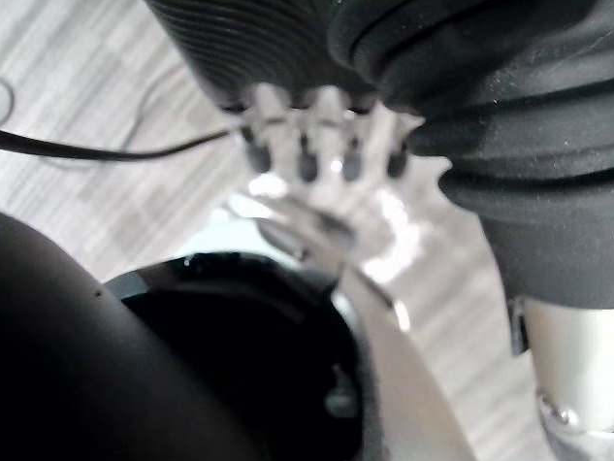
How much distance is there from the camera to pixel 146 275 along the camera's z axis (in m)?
0.18

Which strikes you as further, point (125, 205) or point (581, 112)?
point (125, 205)

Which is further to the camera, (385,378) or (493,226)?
(385,378)

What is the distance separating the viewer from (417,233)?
22.43 inches

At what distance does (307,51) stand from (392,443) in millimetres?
168

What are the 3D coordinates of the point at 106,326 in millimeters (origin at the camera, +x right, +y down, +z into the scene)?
(-76, 37, 113)

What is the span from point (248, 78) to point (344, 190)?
498mm

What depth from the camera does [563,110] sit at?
0.05 m

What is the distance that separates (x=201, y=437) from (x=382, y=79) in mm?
124

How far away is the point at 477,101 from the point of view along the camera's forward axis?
0.175 feet

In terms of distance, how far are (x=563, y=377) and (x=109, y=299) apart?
16.7 cm

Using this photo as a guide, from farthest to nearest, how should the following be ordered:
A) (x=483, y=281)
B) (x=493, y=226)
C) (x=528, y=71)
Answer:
1. (x=483, y=281)
2. (x=493, y=226)
3. (x=528, y=71)

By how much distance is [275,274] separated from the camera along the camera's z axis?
169 mm

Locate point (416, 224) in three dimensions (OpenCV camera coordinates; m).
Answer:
(0.215, -0.011, 0.568)

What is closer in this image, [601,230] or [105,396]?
[601,230]

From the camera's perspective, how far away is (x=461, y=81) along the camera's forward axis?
0.172 ft

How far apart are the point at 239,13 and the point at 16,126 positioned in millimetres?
875

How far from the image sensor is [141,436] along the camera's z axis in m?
0.09

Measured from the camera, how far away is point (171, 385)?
103 millimetres

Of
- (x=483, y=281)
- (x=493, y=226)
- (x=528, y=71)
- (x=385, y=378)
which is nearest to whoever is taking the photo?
(x=528, y=71)

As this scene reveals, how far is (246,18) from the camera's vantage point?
0.07 metres

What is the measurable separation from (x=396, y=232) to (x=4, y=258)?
547 mm

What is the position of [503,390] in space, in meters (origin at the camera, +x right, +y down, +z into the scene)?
(0.414, 0.337, 0.596)
